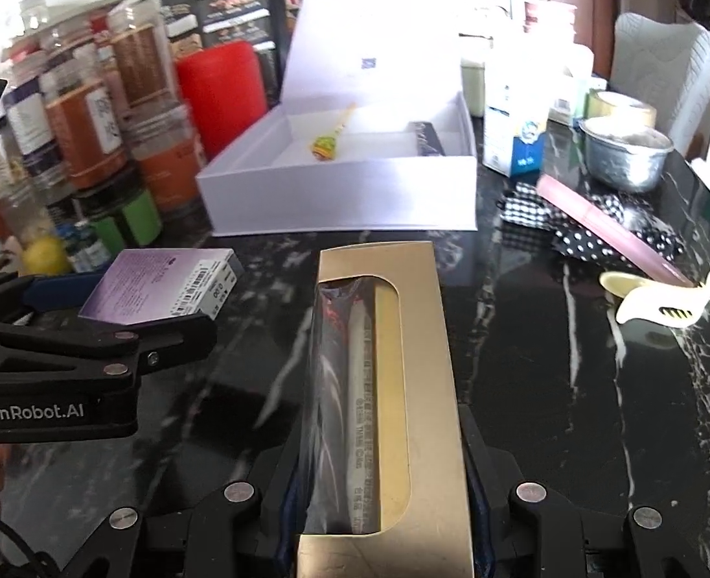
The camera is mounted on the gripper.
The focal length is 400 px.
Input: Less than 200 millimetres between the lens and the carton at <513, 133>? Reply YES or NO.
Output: NO
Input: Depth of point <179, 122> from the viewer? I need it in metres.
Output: approximately 0.341 metres
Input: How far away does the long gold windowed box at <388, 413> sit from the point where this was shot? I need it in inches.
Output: approximately 3.6 inches
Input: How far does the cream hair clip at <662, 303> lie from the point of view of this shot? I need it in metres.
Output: approximately 0.189 metres
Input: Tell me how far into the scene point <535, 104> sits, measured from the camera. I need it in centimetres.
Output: approximately 31.3 centimetres
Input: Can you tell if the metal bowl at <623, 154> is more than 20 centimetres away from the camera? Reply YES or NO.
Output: YES
